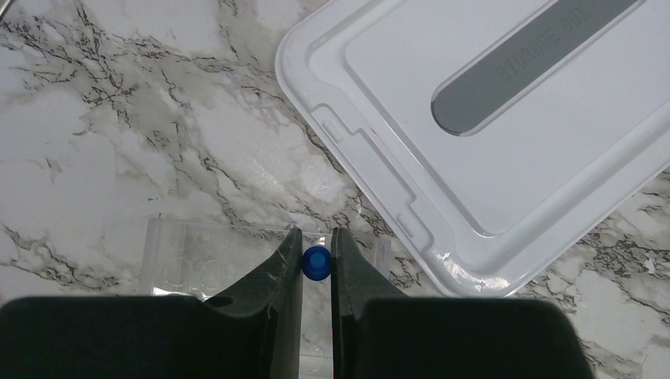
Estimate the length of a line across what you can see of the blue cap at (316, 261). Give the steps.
Actual span ≈ 1.2 cm
Edge pixels: (316, 246), (316, 280)
Span in the image = 280 − 246 = 34 px
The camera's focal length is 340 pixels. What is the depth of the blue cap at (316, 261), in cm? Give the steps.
Distance from the camera = focal length × actual span ÷ span in the image = 340 × 1.2 ÷ 34 = 12.0 cm
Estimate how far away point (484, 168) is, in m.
0.21
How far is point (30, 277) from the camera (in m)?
0.22
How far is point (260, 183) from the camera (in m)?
0.22
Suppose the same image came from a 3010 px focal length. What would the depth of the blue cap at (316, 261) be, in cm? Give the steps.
Distance from the camera = focal length × actual span ÷ span in the image = 3010 × 1.2 ÷ 34 = 106.2 cm
